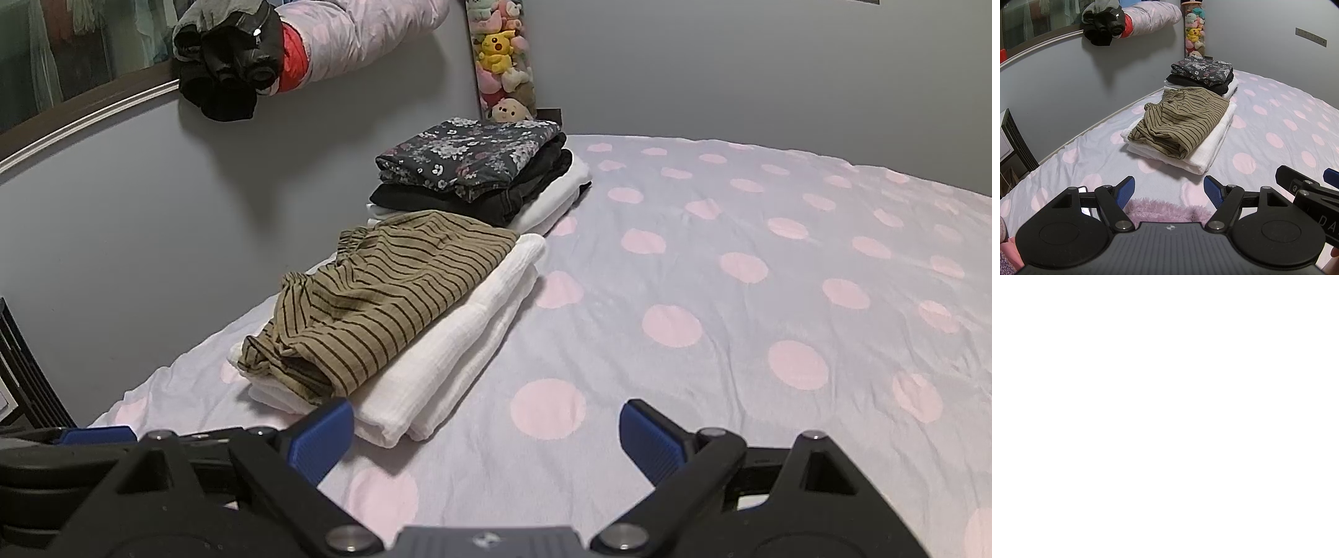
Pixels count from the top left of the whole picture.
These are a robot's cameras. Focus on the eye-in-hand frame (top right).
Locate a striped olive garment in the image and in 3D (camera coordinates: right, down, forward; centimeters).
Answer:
(1180, 120), at (2.4, -4.9, 38.6)

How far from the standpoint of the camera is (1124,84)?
145.6 cm

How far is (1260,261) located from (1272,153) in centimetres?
47.2

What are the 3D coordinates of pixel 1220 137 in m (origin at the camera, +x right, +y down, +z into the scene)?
(0.130, -0.009, 0.398)

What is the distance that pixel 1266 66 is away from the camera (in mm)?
1513

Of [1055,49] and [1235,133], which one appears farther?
[1055,49]

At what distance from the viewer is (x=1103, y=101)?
1351mm

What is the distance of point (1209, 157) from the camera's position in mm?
351

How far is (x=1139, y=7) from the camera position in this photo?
41.22 inches

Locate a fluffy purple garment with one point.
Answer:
(1163, 209)

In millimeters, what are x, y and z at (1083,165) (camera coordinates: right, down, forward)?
(-245, 71, 398)

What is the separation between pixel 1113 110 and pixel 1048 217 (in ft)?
5.106

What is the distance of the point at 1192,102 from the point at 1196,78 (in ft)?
0.621

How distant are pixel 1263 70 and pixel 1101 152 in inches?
78.20

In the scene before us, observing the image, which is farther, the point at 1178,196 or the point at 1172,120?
the point at 1172,120

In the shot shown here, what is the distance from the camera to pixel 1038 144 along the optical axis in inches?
37.23

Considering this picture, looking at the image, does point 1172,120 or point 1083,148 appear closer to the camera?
point 1172,120

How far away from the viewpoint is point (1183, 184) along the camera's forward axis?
0.352m

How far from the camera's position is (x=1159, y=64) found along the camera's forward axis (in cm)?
171.1
